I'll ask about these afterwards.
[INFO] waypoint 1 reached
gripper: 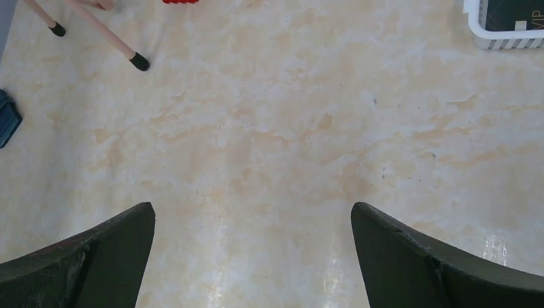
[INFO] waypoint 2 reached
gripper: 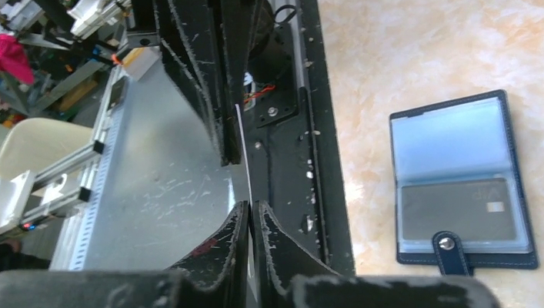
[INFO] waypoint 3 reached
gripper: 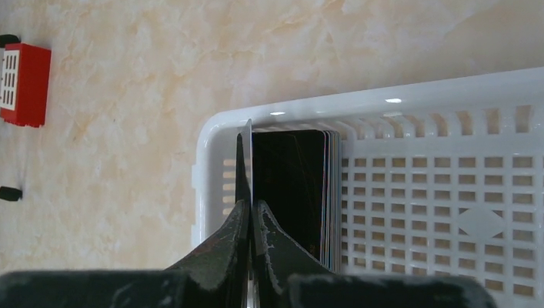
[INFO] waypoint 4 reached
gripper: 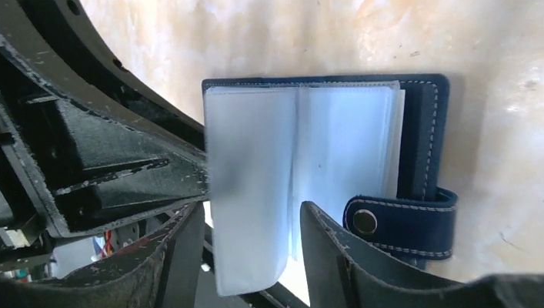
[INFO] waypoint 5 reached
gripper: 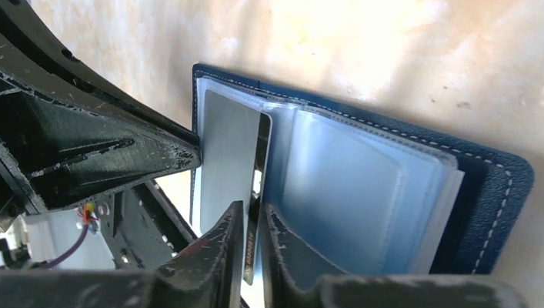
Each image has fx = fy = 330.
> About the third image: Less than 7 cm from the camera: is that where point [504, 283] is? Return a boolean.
False
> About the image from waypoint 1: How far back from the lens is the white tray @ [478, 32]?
31.3 cm
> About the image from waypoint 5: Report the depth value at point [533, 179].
8.5 cm
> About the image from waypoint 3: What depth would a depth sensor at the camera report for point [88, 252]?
34.3 cm
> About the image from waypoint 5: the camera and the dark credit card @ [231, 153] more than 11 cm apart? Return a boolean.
True
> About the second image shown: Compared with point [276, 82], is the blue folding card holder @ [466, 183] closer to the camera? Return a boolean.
True
